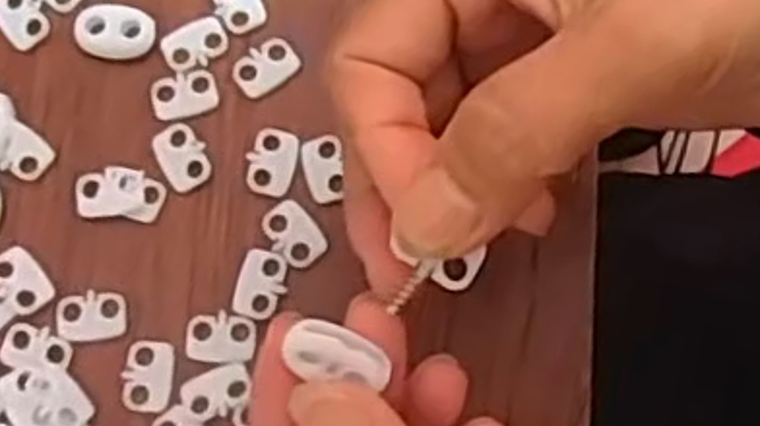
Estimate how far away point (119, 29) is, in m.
0.333
